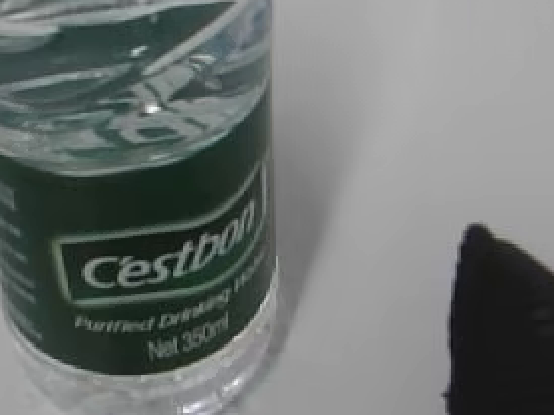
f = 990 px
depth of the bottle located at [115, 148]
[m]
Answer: 0.160 m
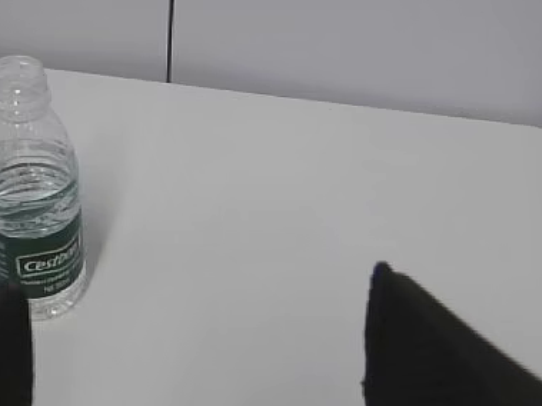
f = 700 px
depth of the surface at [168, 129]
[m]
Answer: 0.624 m
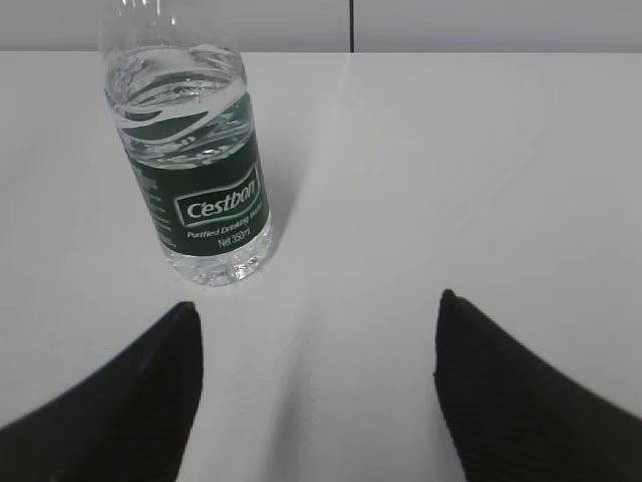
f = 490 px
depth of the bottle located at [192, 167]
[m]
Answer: 0.212 m
